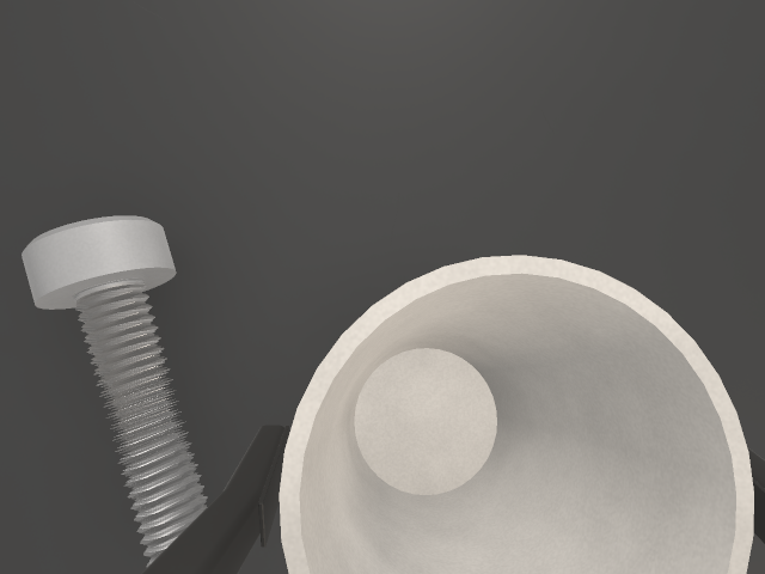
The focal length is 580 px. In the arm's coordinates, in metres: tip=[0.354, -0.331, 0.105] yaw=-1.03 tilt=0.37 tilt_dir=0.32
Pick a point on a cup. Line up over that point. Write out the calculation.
Cup: at (516, 435)
Spot straight below the gripper: (451, 420)
Gap right in the picture ≈ 0.017 m
Gap up in the picture ≈ -0.003 m
Picture right, in the arm's axes = (cos(yaw), sin(yaw)) = (cos(-1.03), sin(-1.03)) = (0.515, -0.857)
Picture up, in the arm's axes = (-sin(yaw), cos(yaw)) = (0.857, 0.515)
Move = gap right · picture right + gap up · picture up = 0.017 · (0.515, -0.857) + (-0.003) · (0.857, 0.515) = (0.006, -0.016) m
Target = tip + move = (0.354, -0.331) + (0.006, -0.016) = (0.360, -0.347) m
Length of the move = √(0.006² + (-0.016)²) = 0.017 m
Lined up already (within 0.02 m)? 0.017 < 0.02, so yes
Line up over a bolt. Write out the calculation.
Bolt: at (124, 355)
Spot straight below the gripper: (451, 420)
Gap right in the picture ≈ -0.095 m
Gap up in the picture ≈ 0.021 m
Picture right, in the arm's axes = (cos(yaw), sin(yaw)) = (cos(-1.03), sin(-1.03)) = (0.515, -0.857)
Picture up, in the arm's axes = (-sin(yaw), cos(yaw)) = (0.857, 0.515)
Move = gap right · picture right + gap up · picture up = -0.095 · (0.515, -0.857) + 0.021 · (0.857, 0.515) = (-0.031, 0.092) m
Target = tip + move = (0.354, -0.331) + (-0.031, 0.092) = (0.323, -0.239) m
Length of the move = √((-0.031)² + 0.092²) = 0.097 m
Lined up already (within 0.02 m)? 0.097 ≥ 0.02, so no
